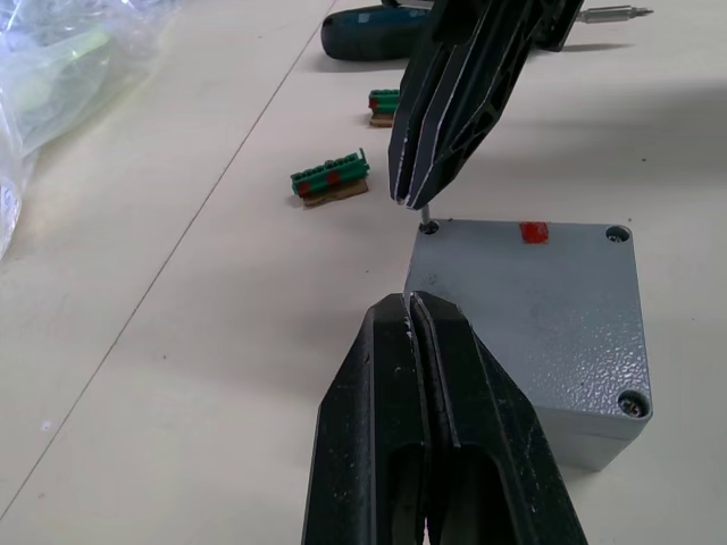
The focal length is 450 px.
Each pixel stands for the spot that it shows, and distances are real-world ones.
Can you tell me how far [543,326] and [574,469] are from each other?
0.062 m

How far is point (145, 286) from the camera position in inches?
10.66

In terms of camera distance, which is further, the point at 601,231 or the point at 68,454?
the point at 68,454

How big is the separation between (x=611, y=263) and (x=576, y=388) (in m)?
0.047

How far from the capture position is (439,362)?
0.067 metres

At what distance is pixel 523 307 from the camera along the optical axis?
0.145 meters

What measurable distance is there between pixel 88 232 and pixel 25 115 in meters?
0.096

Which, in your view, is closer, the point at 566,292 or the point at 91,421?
the point at 566,292

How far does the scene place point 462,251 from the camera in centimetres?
15.7

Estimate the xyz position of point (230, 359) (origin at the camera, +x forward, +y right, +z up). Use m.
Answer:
(0.227, -0.070, -0.045)

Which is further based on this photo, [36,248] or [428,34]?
[36,248]

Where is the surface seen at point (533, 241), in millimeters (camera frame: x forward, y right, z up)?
(156, 59, 11)

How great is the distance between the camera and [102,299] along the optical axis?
10.68 inches

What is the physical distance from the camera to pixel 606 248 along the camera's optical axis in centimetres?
15.1

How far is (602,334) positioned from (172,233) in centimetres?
26.2

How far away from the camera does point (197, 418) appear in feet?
0.691

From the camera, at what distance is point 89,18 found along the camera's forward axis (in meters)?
0.369

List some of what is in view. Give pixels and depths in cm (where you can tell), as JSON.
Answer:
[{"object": "tiny screw", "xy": [426, 214]}, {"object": "dark blue electric screwdriver", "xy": [375, 28], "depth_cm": 34.0}]
